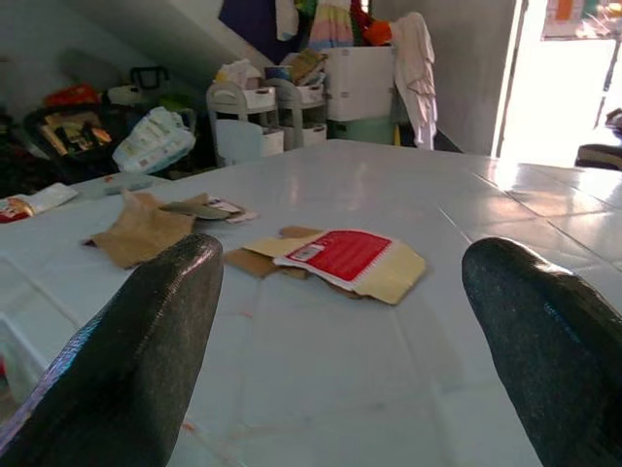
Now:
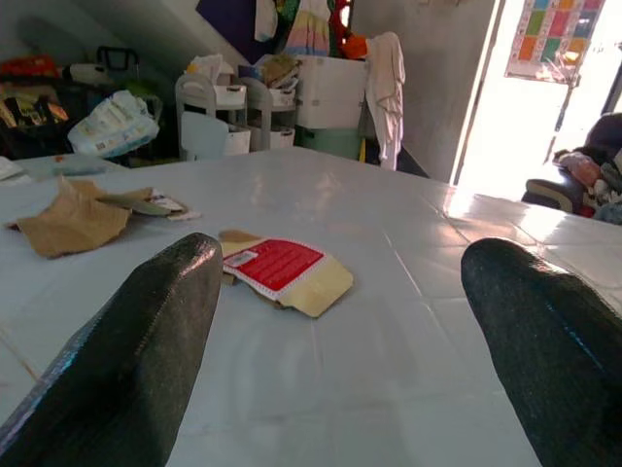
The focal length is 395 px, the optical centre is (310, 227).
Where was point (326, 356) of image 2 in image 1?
[413, 341]
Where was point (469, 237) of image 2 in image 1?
[536, 210]
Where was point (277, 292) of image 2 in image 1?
[351, 282]
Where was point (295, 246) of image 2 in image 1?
[360, 235]
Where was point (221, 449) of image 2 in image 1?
[328, 439]
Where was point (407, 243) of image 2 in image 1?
[471, 222]
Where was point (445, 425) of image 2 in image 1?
hidden
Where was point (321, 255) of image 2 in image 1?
[388, 241]
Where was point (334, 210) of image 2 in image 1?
[388, 197]
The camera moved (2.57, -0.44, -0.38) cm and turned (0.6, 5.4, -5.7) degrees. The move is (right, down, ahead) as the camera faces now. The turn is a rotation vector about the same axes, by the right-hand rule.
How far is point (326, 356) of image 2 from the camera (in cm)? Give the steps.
Same point in image 1: (413, 341)
Lens distortion: small
Corrected for the turn = (413, 341) rotated by (-0.6, -5.4, 5.7) degrees = (363, 351)
Shift in x = 363 - 326 = 37 px
Pixels from centre = 363 - 310 = 53 px
Depth = (focal length * move right - pixels from centre * move ahead) / shift = (395 * 2.57 - 53 * (-0.38)) / 37 = (1015.15 - (-20.14)) / 37 = 1035.29 / 37 = 28.0 cm
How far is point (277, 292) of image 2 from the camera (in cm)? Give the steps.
Same point in image 1: (351, 282)
Lens distortion: small
Corrected for the turn = (351, 282) rotated by (-0.6, -5.4, 5.7) degrees = (308, 288)
Shift in x = 308 - 277 = 31 px
Pixels from centre = 308 - 310 = -2 px
Depth = (focal length * move right - pixels from centre * move ahead) / shift = (395 * 2.57 - (-2) * (-0.38)) / 31 = (1015.15 - 0.76) / 31 = 1014.39 / 31 = 32.7 cm
